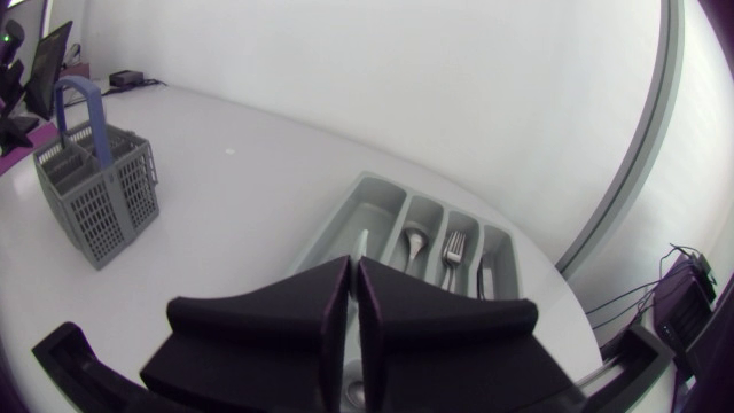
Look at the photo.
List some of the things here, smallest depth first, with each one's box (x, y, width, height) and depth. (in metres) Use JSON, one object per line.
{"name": "metal fork", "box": [442, 231, 24, 60], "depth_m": 0.383}
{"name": "gray cutlery tray", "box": [289, 172, 232, 217], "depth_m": 0.448}

